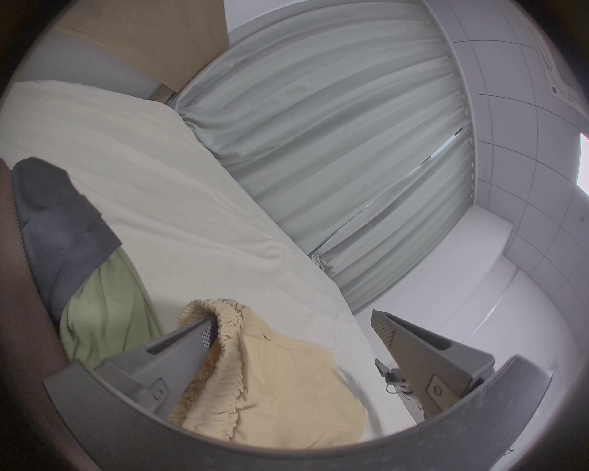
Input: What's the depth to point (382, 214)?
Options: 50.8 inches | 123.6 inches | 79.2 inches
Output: 50.8 inches
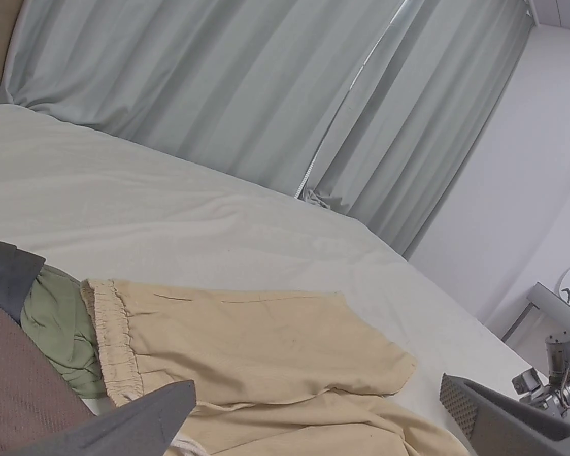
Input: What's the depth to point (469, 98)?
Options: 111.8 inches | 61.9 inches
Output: 61.9 inches
